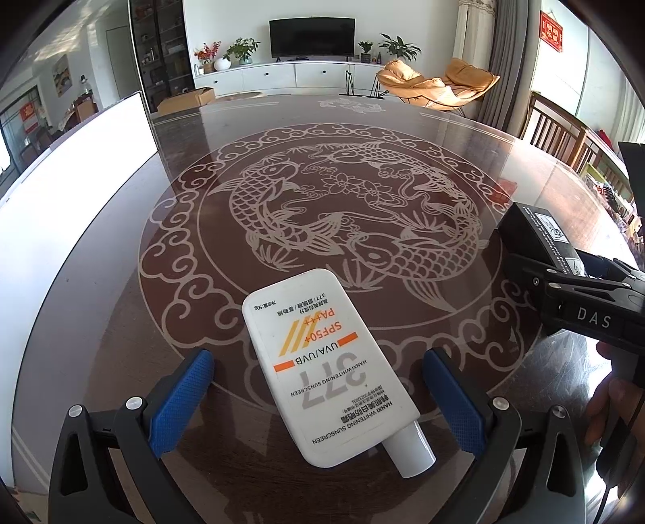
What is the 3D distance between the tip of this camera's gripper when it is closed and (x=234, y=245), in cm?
8.1

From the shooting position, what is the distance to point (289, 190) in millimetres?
188

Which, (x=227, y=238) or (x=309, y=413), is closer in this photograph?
(x=309, y=413)

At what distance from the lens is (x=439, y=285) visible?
13.5cm

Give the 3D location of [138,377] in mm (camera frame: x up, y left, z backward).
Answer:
(-54, 98, -103)

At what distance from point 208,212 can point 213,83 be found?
9.773ft

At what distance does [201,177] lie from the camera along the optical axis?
20.9 cm

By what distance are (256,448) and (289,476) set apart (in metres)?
0.019

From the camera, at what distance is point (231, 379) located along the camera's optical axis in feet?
0.350

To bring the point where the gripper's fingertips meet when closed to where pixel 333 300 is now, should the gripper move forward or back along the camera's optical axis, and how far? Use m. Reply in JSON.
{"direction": "back", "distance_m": 0.020}

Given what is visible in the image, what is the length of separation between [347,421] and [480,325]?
0.314 ft

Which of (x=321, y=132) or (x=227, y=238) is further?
(x=321, y=132)

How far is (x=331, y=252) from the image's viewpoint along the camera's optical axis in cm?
15.0

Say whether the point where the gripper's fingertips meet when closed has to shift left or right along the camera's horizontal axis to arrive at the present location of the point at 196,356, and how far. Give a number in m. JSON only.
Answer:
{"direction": "left", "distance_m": 0.052}

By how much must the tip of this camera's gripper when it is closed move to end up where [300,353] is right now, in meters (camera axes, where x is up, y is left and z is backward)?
(0.005, 0.006, 0.033)

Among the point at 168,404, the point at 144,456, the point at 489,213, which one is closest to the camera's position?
the point at 144,456

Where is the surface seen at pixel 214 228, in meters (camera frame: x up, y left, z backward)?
(0.036, 0.073, -0.165)

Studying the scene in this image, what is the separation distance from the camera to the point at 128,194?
8.11 inches

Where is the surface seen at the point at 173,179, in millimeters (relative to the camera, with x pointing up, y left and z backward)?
(104, 148, -212)

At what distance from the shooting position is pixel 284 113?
0.313 metres

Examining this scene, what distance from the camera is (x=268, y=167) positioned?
8.32 inches

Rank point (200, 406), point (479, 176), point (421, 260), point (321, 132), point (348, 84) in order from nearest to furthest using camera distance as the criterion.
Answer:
point (200, 406), point (421, 260), point (479, 176), point (321, 132), point (348, 84)

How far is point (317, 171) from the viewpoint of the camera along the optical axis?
0.673 feet

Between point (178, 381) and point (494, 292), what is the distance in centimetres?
18.0

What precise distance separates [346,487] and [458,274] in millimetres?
136

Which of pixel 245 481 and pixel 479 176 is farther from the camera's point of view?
pixel 479 176

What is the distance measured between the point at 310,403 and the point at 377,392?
2.6 cm
